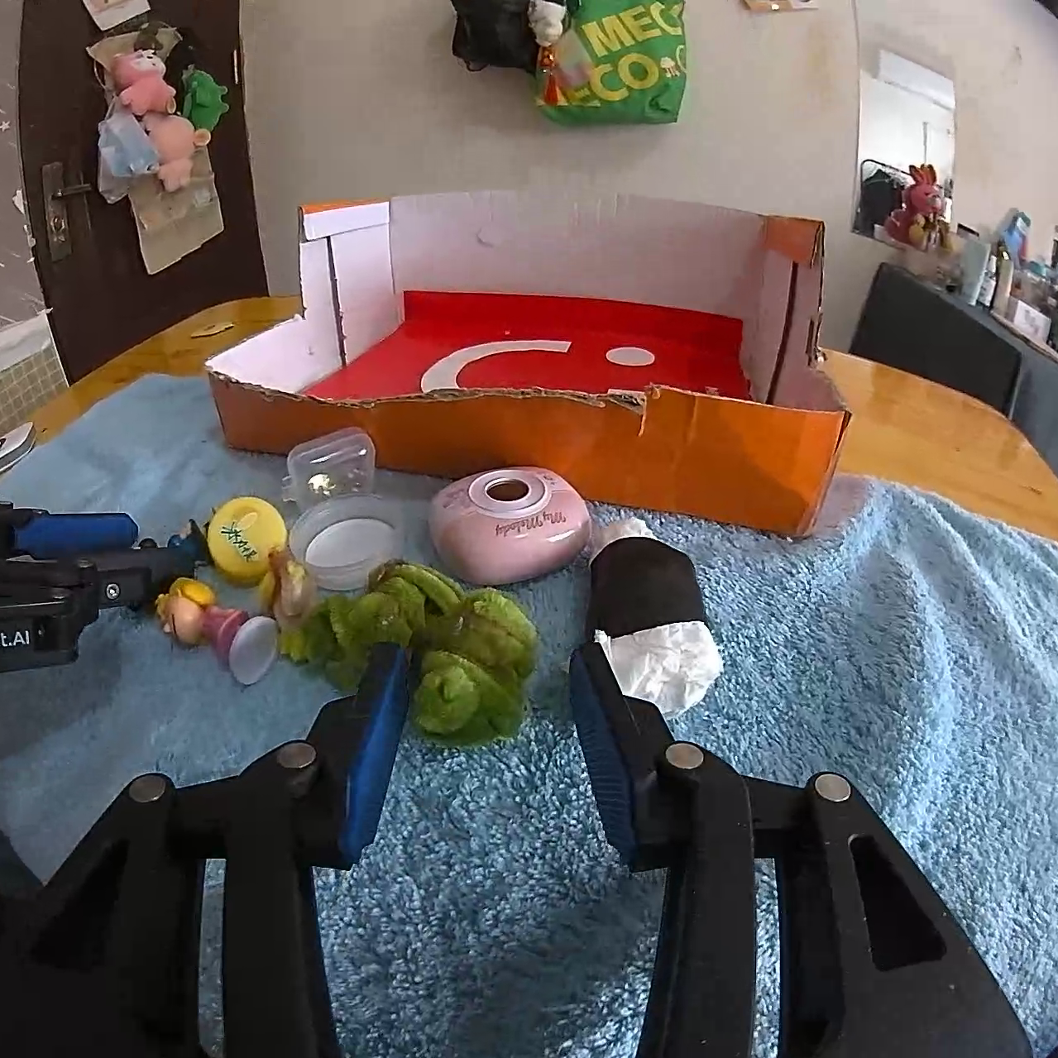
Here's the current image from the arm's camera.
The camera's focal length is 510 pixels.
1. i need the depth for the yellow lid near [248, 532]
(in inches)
6.4
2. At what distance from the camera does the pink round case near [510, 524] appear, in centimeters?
15.0
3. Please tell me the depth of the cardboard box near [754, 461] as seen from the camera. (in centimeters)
15.0
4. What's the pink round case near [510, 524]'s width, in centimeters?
4.9
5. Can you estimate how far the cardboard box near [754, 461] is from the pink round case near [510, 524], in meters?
0.083
